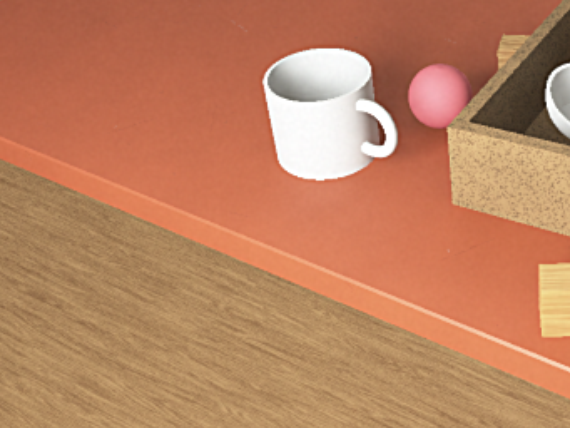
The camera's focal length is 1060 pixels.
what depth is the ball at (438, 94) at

89.8 cm

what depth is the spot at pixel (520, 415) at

174.3 cm

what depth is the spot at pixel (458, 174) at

82.5 cm

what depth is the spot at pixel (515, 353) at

71.4 cm

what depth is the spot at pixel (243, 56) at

109.4 cm

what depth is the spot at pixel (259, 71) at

106.4 cm

